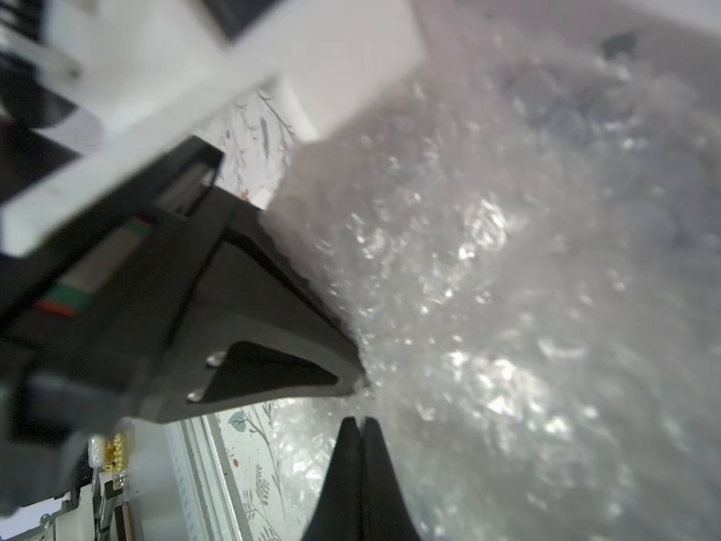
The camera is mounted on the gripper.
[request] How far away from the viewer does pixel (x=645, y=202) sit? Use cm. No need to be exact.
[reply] 8 cm
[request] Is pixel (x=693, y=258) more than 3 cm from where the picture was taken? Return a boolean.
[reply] true
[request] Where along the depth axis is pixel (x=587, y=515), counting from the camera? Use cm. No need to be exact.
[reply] 9 cm
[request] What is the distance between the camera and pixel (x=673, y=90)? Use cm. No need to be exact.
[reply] 7 cm
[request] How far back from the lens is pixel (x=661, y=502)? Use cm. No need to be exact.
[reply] 8 cm
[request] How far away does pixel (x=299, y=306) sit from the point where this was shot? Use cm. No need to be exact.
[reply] 10 cm
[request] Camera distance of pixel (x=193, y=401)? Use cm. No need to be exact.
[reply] 10 cm
